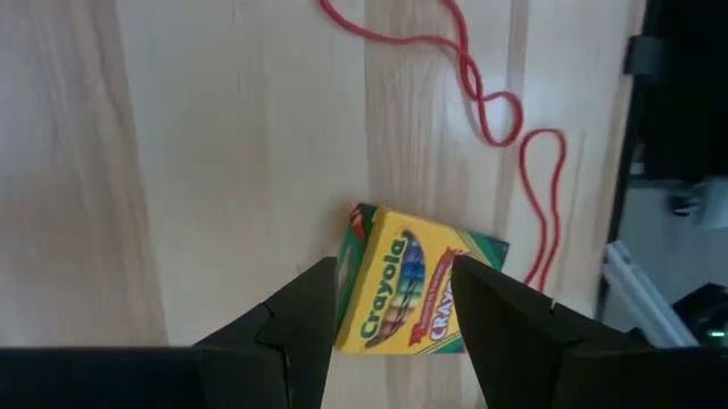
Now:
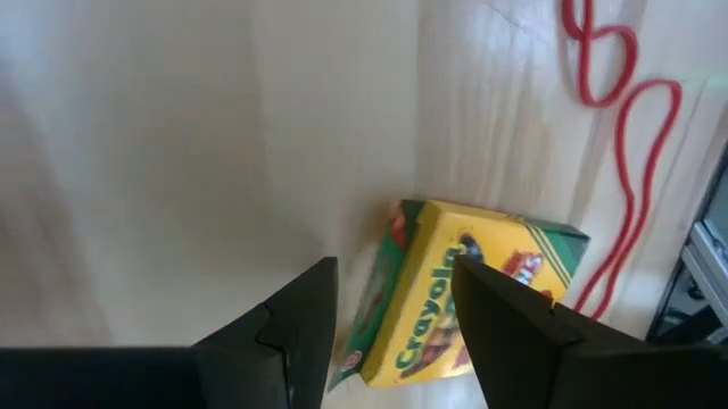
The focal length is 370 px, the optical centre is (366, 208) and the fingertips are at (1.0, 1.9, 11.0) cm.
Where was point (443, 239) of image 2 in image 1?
[388, 232]
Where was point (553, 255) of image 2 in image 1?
[479, 253]
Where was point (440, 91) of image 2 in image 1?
[383, 132]
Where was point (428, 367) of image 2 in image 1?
[388, 340]
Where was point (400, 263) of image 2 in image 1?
[362, 253]
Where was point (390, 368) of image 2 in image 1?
[356, 337]
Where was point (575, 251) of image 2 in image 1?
[497, 252]
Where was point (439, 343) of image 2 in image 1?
[395, 320]
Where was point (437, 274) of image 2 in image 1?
[387, 259]
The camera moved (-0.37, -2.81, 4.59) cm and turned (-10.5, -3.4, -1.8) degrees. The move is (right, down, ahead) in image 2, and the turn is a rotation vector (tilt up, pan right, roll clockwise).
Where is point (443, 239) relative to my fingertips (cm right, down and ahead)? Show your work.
Match in image 1: (388, 232)
Lens distortion: small
Corrected for the turn = (388, 232) rotated by (10.5, 3.4, 1.8) degrees = (411, 165)
Disparity in y = 165 - 239 = -74 px
Pixels from centre = 165 - 208 = -43 px
Depth = (focal length * move down - pixels from centre * move ahead) / disparity = (370 * (-2.81) - (-43) * 4.59) / (-74) = (-1039.7 - (-197.37)) / (-74) = -842.33 / (-74) = 11.4 cm
Right of the camera = (x - centre x) * depth / focal length = (443 - 366) * 11.4 / 370 = 2.4 cm
Down from the camera = (y - centre y) * depth / focal length = (239 - 208) * 11.4 / 370 = 1.0 cm
Offset = (right, down, depth) - fingertips = (2.4, 1.0, 11.4) - (1.0, 1.9, 11.0) = (1.4, -0.9, 0.4) cm
Is that point where the fingertips would close? maybe
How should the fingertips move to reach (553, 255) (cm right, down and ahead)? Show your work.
Match in image 1: (479, 253)
Lens distortion: small
Corrected for the turn = (479, 253) rotated by (10.5, 3.4, 1.8) degrees = (502, 189)
Disparity in y = 189 - 255 = -66 px
Pixels from centre = 189 - 208 = -19 px
Depth = (focal length * move down - pixels from centre * move ahead) / disparity = (370 * (-2.81) - (-19) * 4.59) / (-66) = (-1039.7 - (-87.21)) / (-66) = -952.49 / (-66) = 14.4 cm
Right of the camera = (x - centre x) * depth / focal length = (553 - 366) * 14.4 / 370 = 7.3 cm
Down from the camera = (y - centre y) * depth / focal length = (255 - 208) * 14.4 / 370 = 1.8 cm
Offset = (right, down, depth) - fingertips = (7.3, 1.8, 14.4) - (1.0, 1.9, 11.0) = (6.3, -0.1, 3.4) cm
Is that point where the fingertips would close? no
